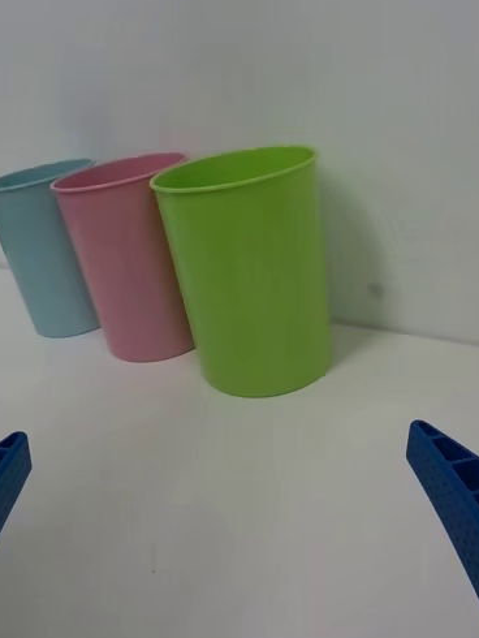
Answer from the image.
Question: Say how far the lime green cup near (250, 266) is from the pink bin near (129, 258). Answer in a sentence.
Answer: They're about 17.0 centimetres apart.

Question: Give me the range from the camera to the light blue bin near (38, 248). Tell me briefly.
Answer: 66.8 centimetres.

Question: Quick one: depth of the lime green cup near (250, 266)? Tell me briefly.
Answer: 46.8 centimetres, roughly.

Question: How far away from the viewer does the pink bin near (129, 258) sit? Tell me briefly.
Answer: 57.1 centimetres, roughly.

